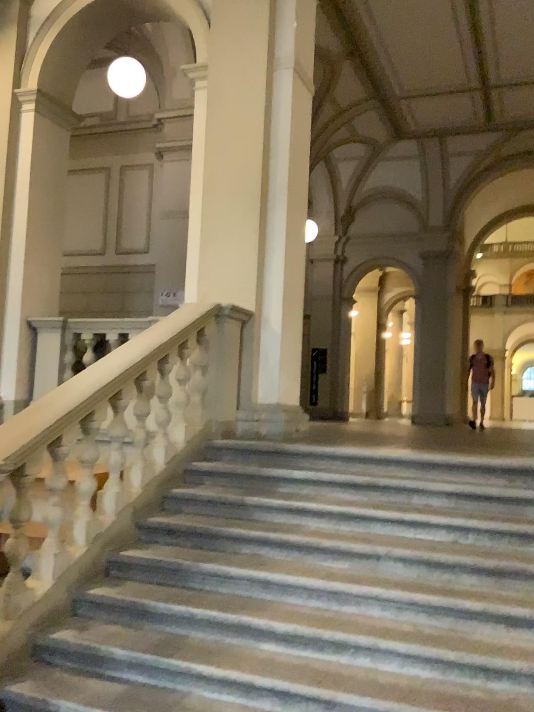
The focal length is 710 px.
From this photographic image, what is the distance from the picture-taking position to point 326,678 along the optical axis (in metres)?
3.12

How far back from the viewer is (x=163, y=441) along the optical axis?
4.78m

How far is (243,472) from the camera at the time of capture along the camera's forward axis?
16.0ft

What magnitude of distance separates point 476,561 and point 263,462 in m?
1.72

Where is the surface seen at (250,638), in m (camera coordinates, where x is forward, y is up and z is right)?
(3.40, -1.34, -0.08)

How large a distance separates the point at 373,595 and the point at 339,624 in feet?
0.89

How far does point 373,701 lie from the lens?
9.78 ft

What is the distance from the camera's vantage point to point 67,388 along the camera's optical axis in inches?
152

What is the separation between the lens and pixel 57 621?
3.60 metres

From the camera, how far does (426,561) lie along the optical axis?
3.80 m

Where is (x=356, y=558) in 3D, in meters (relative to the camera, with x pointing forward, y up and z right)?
(3.89, -1.10, 0.49)

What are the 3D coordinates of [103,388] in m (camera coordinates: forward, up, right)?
(4.05, -0.19, -0.93)

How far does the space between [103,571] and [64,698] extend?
0.88m

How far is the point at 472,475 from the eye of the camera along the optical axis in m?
4.52

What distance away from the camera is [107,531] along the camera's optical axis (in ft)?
13.6

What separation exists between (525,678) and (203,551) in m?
1.79
